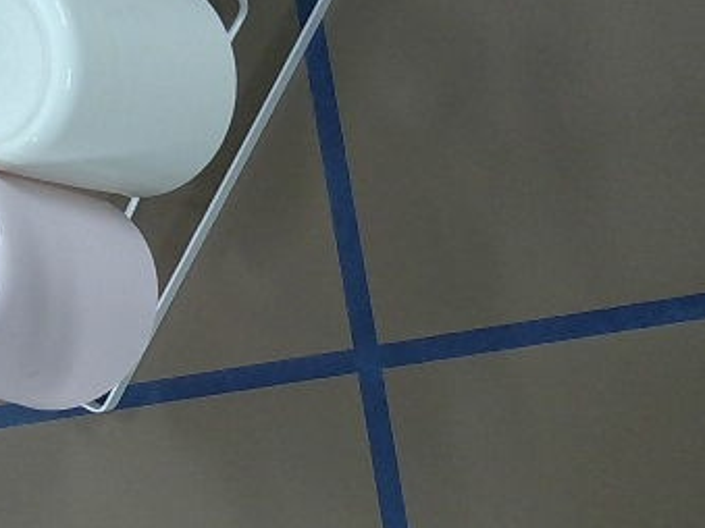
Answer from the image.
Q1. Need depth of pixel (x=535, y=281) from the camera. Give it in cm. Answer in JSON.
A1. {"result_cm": 39.7}

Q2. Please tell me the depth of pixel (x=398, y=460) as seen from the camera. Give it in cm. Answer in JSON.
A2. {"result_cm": 39.3}

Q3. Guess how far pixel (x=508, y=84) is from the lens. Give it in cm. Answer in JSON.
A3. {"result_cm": 40.5}

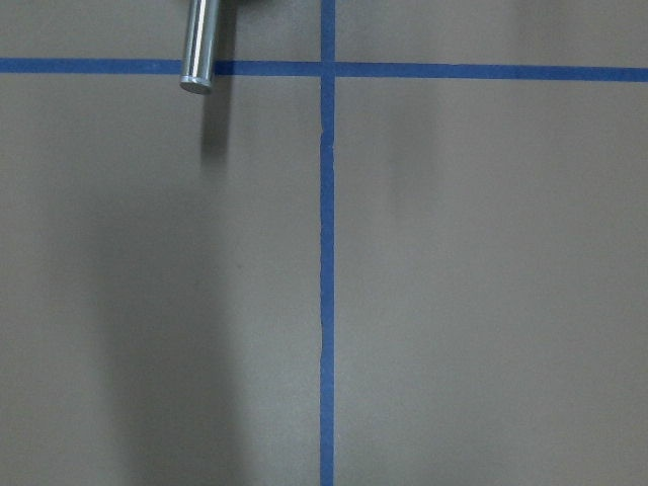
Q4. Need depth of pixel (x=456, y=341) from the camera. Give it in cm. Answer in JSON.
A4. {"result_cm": 34.5}

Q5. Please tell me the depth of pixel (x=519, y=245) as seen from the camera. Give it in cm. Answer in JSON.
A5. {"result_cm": 34.3}

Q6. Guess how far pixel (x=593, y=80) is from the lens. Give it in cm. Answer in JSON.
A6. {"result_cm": 33.7}

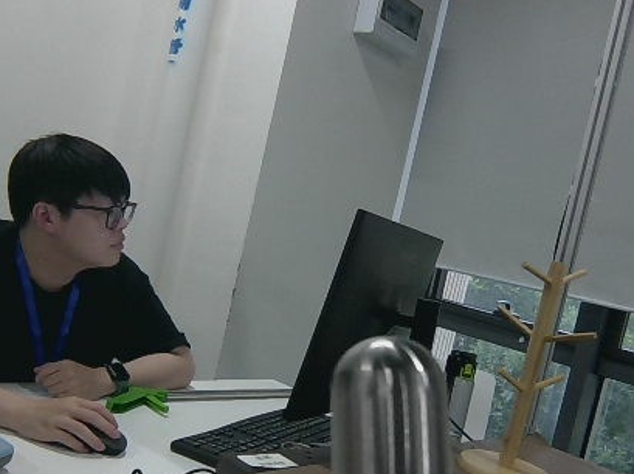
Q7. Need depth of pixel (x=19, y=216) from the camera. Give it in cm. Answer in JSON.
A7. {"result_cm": 135.3}

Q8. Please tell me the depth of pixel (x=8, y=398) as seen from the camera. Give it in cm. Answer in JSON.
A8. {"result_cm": 111.8}

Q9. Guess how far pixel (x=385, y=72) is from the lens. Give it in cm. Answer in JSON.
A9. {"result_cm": 273.5}

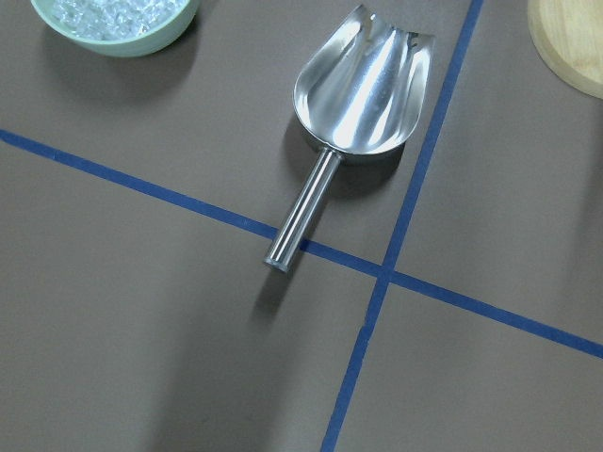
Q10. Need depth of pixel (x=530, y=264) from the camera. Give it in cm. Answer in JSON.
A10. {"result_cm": 34.4}

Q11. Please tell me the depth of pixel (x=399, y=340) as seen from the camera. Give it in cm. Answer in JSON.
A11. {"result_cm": 33.5}

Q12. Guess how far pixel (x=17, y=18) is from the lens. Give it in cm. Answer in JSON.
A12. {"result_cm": 38.2}

